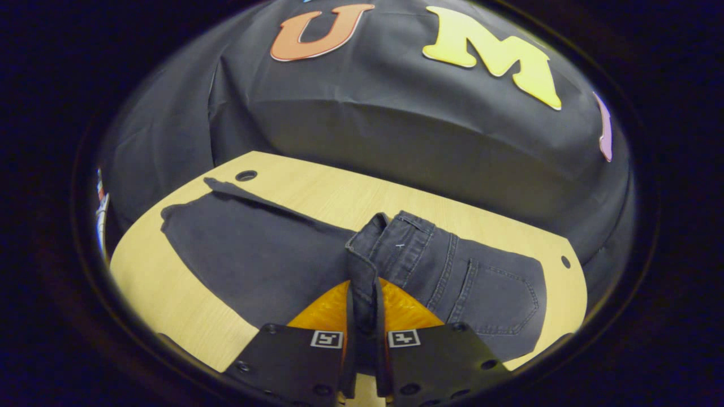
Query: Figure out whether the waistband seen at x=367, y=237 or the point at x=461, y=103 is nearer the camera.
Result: The nearer one is the waistband seen at x=367, y=237.
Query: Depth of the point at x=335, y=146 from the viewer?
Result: About 44.6 centimeters.
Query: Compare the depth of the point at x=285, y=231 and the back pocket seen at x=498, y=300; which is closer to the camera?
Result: Closer: the back pocket seen at x=498, y=300
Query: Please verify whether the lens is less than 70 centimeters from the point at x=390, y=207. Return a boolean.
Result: true
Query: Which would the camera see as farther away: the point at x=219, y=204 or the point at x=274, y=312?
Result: It would be the point at x=219, y=204.
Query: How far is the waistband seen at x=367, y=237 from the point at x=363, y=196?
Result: Close to 17.0 centimeters.
